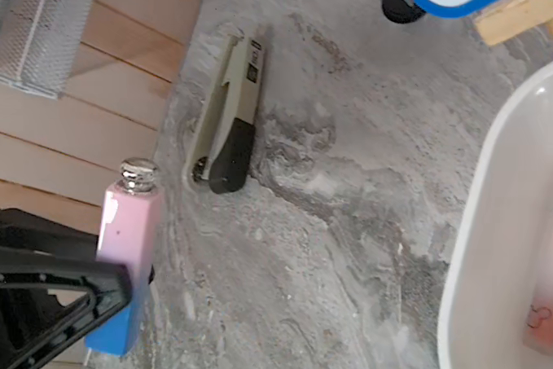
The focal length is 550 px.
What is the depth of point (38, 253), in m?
0.212
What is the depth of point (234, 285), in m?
0.485
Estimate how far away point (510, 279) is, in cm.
25.7
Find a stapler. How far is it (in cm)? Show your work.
Location: (223, 138)
Opposite edges: (210, 187), (258, 42)
Size in the image = √((258 - 210)² + (187 - 42)²) = 153 px
Physical size ≈ 14.3 cm
Distance from the camera = focal length · physical size / size in the image = 550 · 14.3 / 153 = 51.4 cm
